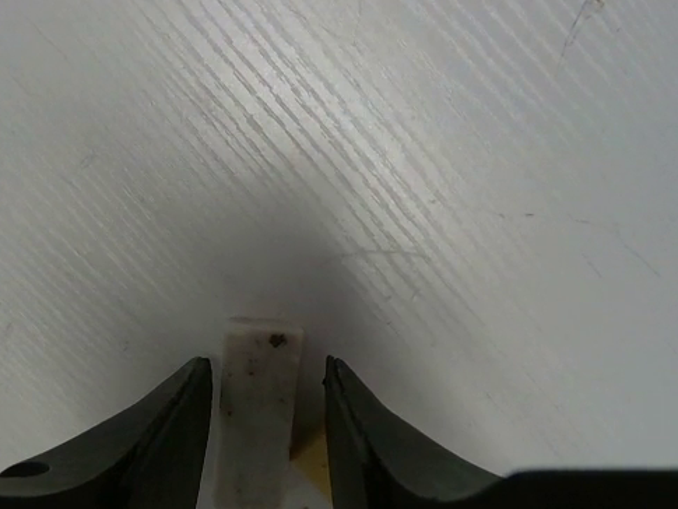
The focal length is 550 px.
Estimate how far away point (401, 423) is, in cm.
10.0
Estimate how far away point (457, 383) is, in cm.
15.6
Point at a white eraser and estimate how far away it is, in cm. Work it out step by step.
Position in the image: (263, 350)
Endpoints: (219, 412), (291, 419)
Apparent size = √((291 - 219)² + (419 - 412)²) = 72 px
Actual size ≈ 2.0 cm
Distance = focal length · actual size / apparent size = 550 · 2.0 / 72 = 15.3 cm
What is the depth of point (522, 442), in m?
0.160
